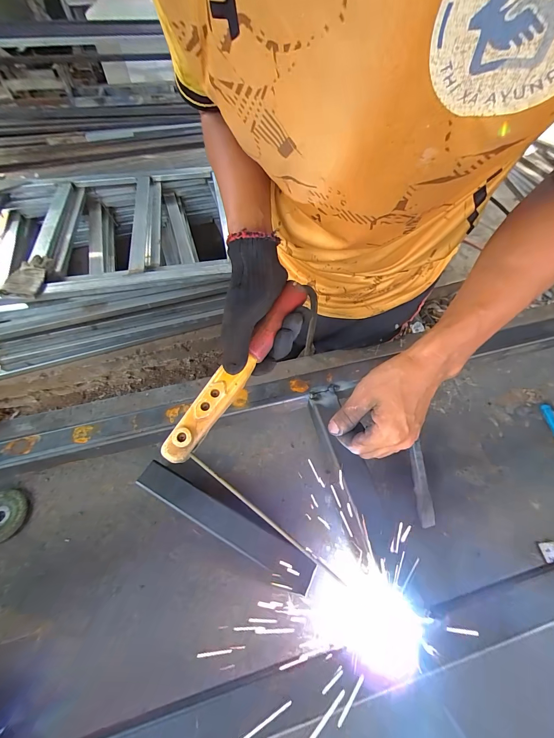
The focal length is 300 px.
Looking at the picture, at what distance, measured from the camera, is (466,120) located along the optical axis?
0.177 metres

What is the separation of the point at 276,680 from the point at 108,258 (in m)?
1.601

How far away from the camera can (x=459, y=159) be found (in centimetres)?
19.9

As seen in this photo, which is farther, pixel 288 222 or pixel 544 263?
pixel 288 222

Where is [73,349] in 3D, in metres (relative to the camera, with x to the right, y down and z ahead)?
(-0.804, -0.076, 1.184)

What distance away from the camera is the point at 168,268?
119.9 centimetres

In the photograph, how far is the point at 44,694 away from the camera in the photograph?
0.315m

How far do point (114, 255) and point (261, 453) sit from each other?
1.420m

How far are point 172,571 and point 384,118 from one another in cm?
51.5

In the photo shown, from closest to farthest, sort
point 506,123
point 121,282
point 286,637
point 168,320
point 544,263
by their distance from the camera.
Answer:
point 506,123 < point 544,263 < point 286,637 < point 121,282 < point 168,320

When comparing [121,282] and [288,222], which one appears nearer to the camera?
[288,222]

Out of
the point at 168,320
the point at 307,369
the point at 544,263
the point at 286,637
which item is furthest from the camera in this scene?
the point at 168,320

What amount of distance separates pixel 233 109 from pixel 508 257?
288 millimetres

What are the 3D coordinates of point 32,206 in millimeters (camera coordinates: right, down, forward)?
(-1310, -871, 1607)

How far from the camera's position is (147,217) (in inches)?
53.77

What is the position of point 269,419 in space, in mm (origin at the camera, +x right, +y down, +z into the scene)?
(-13, 88, 525)

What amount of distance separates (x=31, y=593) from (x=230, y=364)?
39.1 centimetres

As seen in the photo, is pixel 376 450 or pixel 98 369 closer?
pixel 376 450

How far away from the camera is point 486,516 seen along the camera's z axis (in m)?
0.444

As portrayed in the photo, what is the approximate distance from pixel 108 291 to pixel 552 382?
134.6 centimetres

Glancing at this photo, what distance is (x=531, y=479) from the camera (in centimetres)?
47.2

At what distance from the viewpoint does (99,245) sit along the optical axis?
54.26 inches

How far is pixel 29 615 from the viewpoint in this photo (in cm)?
36.2
